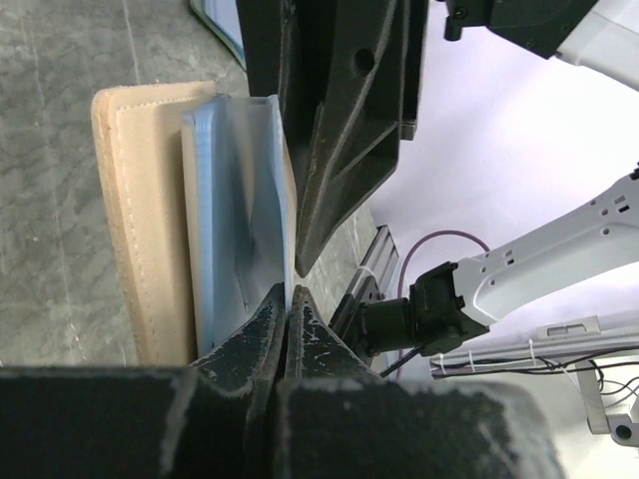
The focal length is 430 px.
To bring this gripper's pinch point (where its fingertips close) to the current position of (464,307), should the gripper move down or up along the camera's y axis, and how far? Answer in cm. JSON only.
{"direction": "down", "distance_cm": 5.3}

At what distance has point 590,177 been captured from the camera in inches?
25.98

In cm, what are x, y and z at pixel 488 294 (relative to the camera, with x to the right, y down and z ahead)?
(17.1, 5.6, 43.8)

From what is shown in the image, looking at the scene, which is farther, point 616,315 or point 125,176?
point 616,315

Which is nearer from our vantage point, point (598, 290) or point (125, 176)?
point (125, 176)

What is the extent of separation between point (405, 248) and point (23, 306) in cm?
68.6

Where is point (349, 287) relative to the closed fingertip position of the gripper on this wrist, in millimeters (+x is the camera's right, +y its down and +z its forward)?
(49, 46, 424)

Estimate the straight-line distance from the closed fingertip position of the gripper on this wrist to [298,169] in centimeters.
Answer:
5.0

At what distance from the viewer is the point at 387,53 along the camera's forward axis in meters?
0.17

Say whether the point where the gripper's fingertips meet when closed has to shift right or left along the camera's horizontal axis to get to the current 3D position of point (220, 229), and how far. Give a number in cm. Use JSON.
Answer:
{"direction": "left", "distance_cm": 1.8}

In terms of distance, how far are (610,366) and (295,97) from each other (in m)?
0.84

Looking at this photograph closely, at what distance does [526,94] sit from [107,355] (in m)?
0.66

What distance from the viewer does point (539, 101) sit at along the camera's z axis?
64.4 cm

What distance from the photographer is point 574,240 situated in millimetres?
388

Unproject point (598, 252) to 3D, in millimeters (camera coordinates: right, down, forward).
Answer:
(244, 12, 378)

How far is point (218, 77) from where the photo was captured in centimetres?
40.1

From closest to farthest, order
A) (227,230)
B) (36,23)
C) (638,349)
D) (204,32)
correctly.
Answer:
(227,230) → (36,23) → (204,32) → (638,349)

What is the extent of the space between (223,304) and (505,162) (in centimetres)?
67.0

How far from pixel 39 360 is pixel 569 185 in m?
0.72

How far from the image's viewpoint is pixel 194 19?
38.8cm

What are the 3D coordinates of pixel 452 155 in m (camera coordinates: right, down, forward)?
(0.220, -0.139, 0.716)

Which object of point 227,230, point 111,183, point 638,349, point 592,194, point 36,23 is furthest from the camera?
point 638,349

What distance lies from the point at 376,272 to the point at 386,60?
0.52 meters

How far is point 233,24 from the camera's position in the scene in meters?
0.43

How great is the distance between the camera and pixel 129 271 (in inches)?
4.11

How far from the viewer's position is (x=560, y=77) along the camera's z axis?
2.048ft

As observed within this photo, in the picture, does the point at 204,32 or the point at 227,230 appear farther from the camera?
the point at 204,32
